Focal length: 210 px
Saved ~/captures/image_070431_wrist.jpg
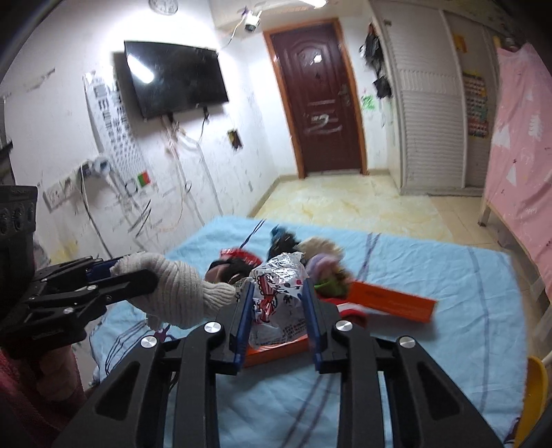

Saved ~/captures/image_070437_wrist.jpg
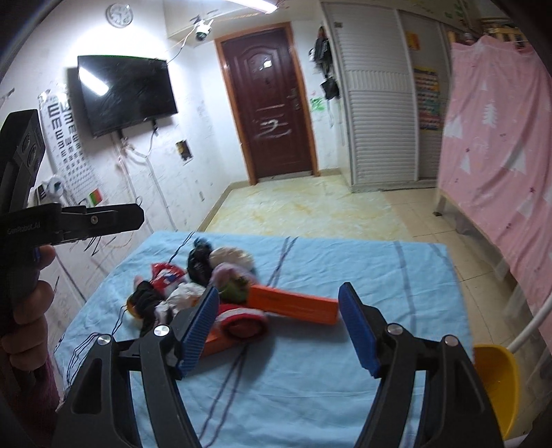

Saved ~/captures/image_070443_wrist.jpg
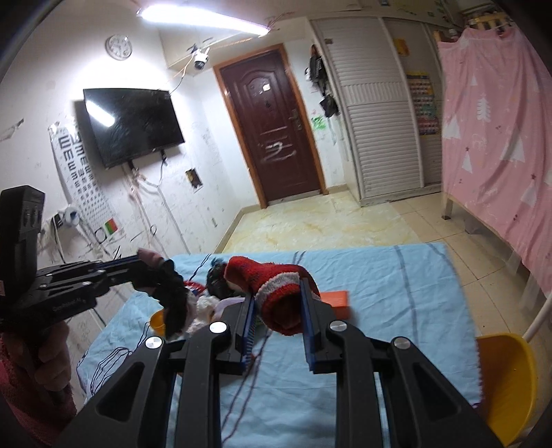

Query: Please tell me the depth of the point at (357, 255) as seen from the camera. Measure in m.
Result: 0.307
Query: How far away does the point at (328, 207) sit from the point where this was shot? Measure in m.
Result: 2.297
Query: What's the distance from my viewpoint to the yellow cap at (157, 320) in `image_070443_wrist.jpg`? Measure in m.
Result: 0.276
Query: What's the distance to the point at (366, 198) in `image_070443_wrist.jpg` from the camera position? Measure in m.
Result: 2.018
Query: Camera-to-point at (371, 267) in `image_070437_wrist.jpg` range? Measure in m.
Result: 0.249
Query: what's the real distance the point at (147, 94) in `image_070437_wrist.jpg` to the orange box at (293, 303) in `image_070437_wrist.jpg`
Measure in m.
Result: 1.636
